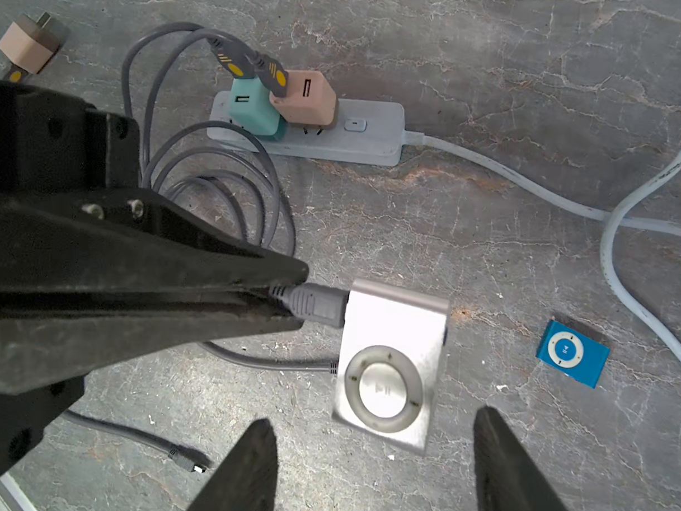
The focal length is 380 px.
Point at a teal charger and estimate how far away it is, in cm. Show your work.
Location: (253, 113)
Endpoints: (233, 121), (269, 101)
Span in the image = sqrt((269 - 233)**2 + (121 - 101)**2) = 41 px
Physical span ~ 3.2 cm
Depth = focal length * physical span / span in the image = 380 * 3.2 / 41 = 29.7 cm
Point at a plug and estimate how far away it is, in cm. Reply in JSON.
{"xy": [309, 102], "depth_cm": 27.0}
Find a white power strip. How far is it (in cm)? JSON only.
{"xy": [365, 135], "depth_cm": 30.6}
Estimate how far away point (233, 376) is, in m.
0.31
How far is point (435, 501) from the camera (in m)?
0.27
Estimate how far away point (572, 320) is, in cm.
27.6
